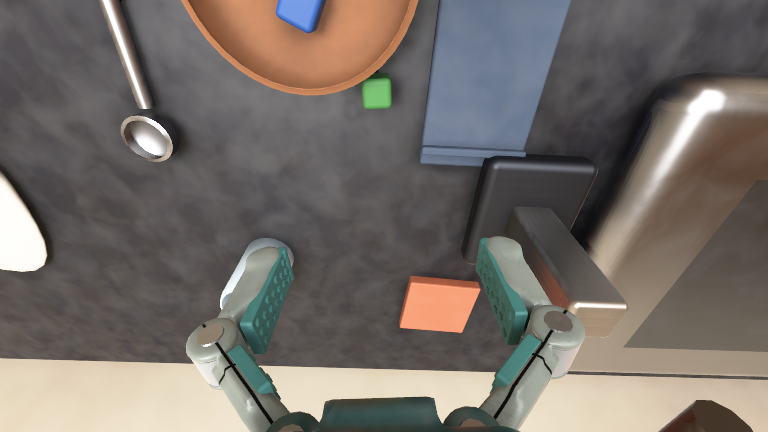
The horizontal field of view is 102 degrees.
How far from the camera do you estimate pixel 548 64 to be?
0.314 m

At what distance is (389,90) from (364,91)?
0.024 m

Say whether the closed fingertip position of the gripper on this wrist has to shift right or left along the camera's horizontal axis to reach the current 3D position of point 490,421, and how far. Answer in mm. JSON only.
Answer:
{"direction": "right", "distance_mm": 22}

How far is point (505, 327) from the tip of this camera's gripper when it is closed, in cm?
4.8

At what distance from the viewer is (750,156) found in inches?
12.29

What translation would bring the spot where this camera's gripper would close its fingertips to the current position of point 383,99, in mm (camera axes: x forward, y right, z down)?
(190, 0, -129)

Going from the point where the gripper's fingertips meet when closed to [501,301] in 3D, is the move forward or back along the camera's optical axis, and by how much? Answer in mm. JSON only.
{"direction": "back", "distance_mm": 23}

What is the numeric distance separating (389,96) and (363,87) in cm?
2.6

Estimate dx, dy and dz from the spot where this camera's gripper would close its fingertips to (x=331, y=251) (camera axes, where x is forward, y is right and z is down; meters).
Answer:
(0.345, -0.077, 0.037)

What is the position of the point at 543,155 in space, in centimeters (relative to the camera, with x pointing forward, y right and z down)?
(36.6, 18.5, -7.0)

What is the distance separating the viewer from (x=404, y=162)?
0.385m

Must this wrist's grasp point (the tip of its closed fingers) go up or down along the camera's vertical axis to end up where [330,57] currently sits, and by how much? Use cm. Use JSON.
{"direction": "up", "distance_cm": 17.5}

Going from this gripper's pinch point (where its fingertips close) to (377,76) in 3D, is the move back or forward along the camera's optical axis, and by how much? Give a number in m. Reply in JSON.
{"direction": "forward", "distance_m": 0.189}

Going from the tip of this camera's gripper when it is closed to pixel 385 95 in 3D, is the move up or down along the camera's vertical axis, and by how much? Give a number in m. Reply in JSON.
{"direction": "up", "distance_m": 0.133}

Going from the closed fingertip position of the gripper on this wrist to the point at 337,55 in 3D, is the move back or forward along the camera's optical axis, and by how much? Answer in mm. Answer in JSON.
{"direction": "forward", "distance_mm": 197}

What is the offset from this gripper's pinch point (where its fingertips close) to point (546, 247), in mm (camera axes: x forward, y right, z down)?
(197, 163, 16)

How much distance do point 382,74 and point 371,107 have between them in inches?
1.40

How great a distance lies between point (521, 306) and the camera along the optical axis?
0.287 ft

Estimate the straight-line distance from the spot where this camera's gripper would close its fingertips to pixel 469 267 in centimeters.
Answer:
39.2

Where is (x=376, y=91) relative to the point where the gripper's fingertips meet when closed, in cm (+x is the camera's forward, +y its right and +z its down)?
(18.5, -0.7, -13.6)
